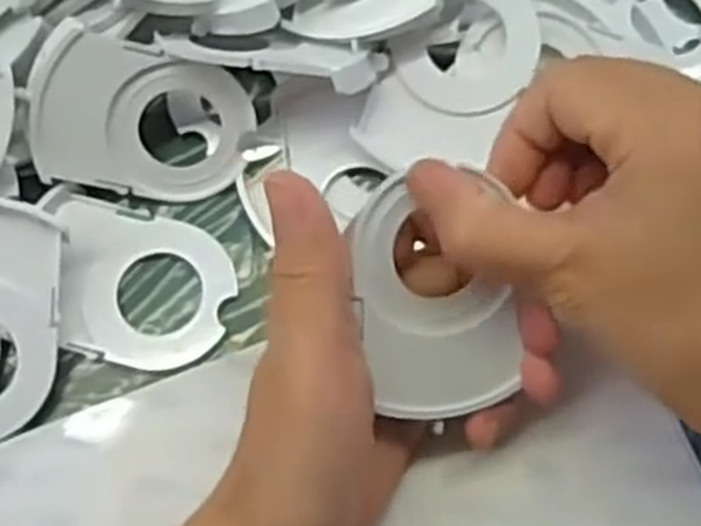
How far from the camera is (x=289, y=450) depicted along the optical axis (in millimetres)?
264

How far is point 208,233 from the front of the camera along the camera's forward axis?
0.36 meters

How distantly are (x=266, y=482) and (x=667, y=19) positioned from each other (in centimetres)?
24.0

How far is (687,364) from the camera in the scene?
26.4 centimetres

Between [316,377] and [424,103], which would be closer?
[316,377]

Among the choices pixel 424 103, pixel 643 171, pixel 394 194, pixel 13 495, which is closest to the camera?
pixel 643 171

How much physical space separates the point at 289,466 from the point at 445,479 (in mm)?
84

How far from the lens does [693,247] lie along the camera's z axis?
0.26 m

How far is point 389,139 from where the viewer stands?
1.170 ft

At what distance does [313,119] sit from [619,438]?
0.509 ft

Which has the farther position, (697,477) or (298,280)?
(697,477)

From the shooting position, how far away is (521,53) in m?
0.35

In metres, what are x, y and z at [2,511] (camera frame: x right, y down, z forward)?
(-0.111, 0.079, 0.325)

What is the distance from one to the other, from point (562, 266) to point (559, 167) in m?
0.04

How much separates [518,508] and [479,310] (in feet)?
0.24

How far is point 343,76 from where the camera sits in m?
0.33

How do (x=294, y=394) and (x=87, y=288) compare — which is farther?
(x=87, y=288)

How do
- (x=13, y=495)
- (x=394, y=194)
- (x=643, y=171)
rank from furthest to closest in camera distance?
(x=13, y=495) > (x=394, y=194) > (x=643, y=171)

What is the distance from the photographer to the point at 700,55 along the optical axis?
0.38 metres

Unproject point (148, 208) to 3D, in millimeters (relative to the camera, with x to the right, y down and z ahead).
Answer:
(-75, -20, 364)

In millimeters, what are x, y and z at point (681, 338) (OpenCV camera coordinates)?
(87, 19, 263)

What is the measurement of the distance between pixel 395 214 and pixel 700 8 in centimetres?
17.5

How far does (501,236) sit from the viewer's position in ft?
0.89
